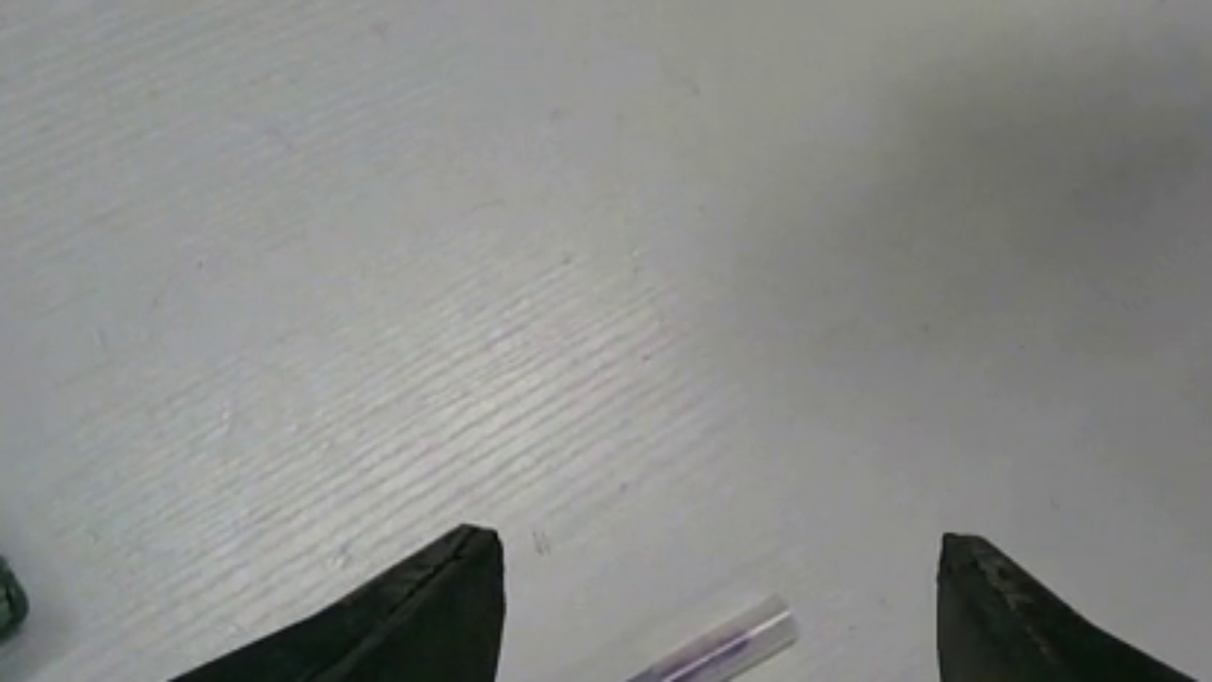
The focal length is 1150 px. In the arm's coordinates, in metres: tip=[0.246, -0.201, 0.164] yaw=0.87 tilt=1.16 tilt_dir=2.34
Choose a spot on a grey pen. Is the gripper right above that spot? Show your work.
Grey pen: at (715, 657)
Going straight down, the gripper lands at: (609, 644)
Offset right in the image: about 0.027 m
Offset up in the image: about -0.003 m
Image right, in the arm's axes = (cos(yaw), sin(yaw)) = (cos(0.87), sin(0.87)) = (0.645, 0.764)
Image up, in the arm's axes = (-sin(yaw), cos(yaw)) = (-0.764, 0.645)
Move = offset right * image right + offset up * image up = 0.027 * (0.645, 0.764) + (-0.003) * (-0.764, 0.645) = (0.020, 0.019) m
Goal = tip + move = (0.246, -0.201) + (0.020, 0.019) = (0.266, -0.182) m
Length of the move = sqrt(0.020^2 + 0.019^2) = 0.028 m
Lined up (within 0.02 m)? 0.028 >= 0.02, so no
